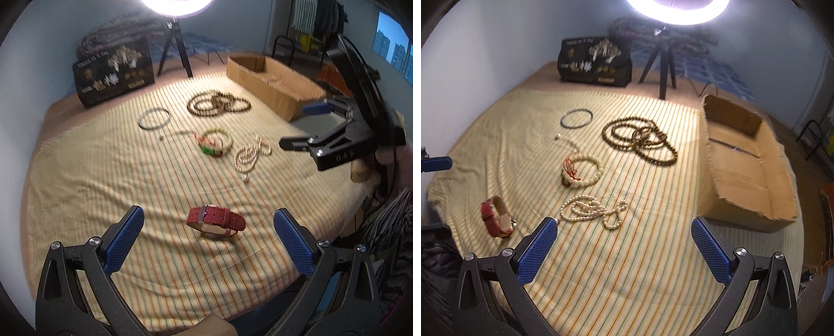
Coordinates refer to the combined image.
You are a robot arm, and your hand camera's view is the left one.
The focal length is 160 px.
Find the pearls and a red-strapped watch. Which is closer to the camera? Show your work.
Pearls: at (249, 155), depth ≈ 26.0 cm
Red-strapped watch: at (215, 222), depth ≈ 14.7 cm
Compare the depths: 14.7 < 26.0
Closer: red-strapped watch
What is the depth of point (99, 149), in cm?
26.2
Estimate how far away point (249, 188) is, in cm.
22.5
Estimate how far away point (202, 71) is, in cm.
47.6
